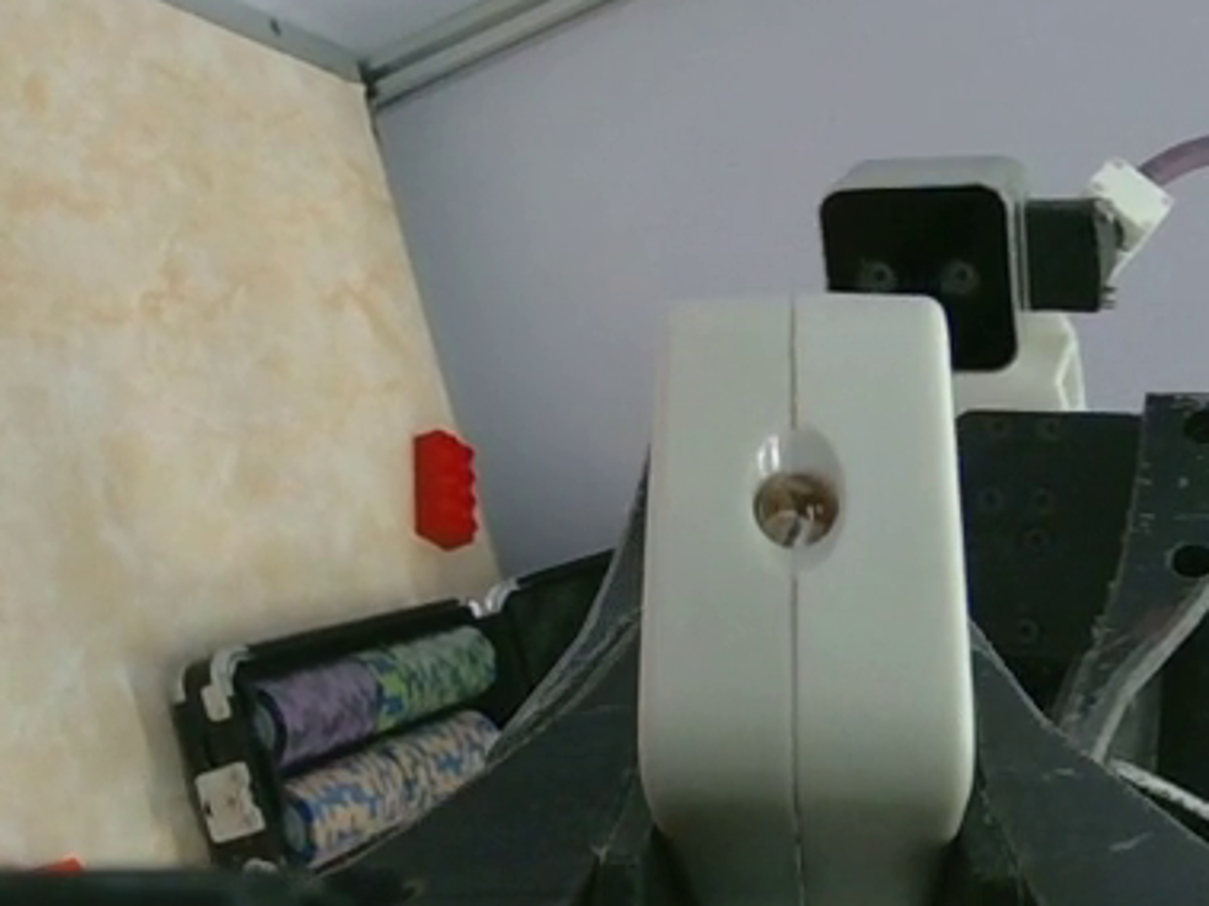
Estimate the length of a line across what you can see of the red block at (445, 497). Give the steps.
Real size: about 7.0 cm
Edge pixels: (443, 431), (448, 549)
Size in pixels = sqrt((448 - 443)^2 + (549 - 431)^2) = 118 px
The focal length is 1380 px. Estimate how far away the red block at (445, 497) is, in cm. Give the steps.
Depth = focal length * real size / size in pixels = 1380 * 7.0 / 118 = 81.9 cm
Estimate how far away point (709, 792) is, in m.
0.085
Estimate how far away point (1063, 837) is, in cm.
8.4
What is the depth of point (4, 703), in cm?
50.2
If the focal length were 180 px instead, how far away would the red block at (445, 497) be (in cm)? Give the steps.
Depth = focal length * real size / size in pixels = 180 * 7.0 / 118 = 10.7 cm
